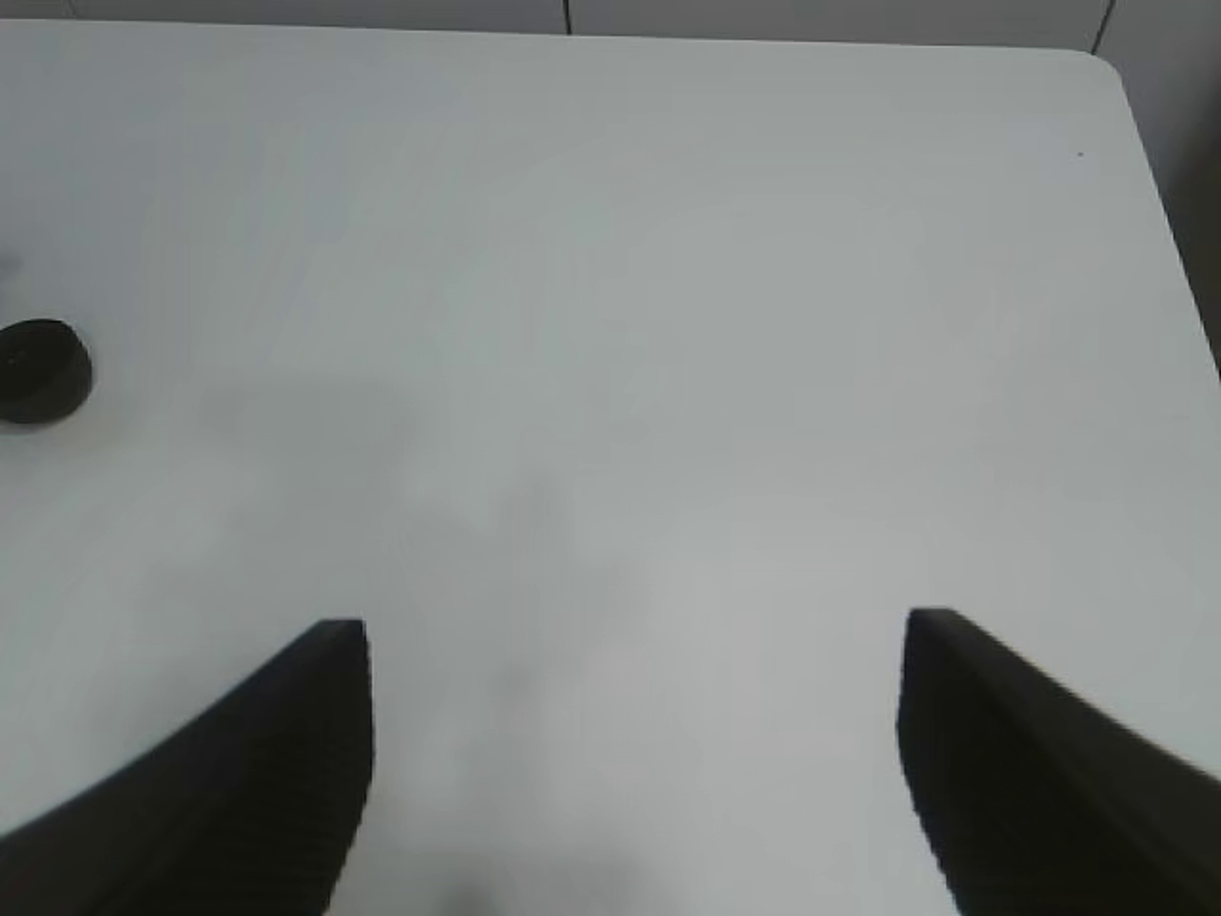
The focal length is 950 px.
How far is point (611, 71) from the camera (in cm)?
57.9
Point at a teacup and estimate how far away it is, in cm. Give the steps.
Position in the image: (41, 371)
Edges: (46, 319), (46, 424)
Span in the image = 424 − 319 = 105 px
Real span ≈ 4.8 cm
Depth = focal length × real span ÷ span in the image = 950 × 4.8 ÷ 105 = 43.4 cm
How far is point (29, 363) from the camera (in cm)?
42.0
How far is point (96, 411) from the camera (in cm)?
42.5
